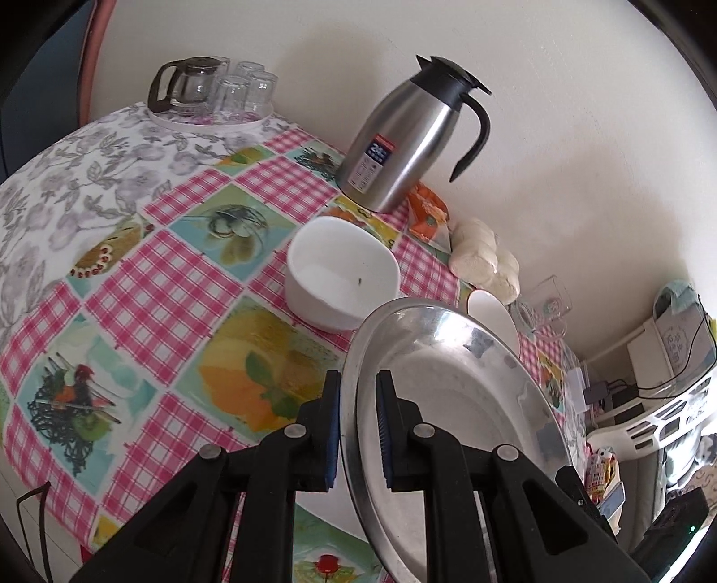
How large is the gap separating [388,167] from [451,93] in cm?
15.0

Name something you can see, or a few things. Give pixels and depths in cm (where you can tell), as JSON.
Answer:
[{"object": "steel thermos jug", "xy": [403, 139], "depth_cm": 33.2}, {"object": "white square bowl", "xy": [343, 278], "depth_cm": 31.7}, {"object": "large steel plate", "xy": [453, 404]}]

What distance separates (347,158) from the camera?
398 millimetres

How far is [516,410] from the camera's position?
0.19m

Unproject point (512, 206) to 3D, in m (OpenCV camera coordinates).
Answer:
(0.327, -0.215, 0.483)

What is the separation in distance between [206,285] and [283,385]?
12.1 centimetres

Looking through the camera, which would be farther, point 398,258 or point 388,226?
point 388,226

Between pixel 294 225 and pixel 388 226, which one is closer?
pixel 294 225

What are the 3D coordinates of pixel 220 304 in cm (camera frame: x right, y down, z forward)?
(-12.9, -0.4, 23.6)

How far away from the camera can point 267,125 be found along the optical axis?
0.44 m

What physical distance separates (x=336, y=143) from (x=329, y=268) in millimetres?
365

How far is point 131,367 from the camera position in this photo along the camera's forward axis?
0.17 m

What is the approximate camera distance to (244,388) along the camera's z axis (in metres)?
0.21

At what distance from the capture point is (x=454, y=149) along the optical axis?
1.477 ft

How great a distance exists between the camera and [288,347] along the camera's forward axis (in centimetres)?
25.1

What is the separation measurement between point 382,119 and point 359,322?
0.30 meters

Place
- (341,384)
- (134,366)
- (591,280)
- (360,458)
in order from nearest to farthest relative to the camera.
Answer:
(360,458)
(341,384)
(134,366)
(591,280)

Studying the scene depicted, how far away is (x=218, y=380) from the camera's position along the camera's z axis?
20.3cm
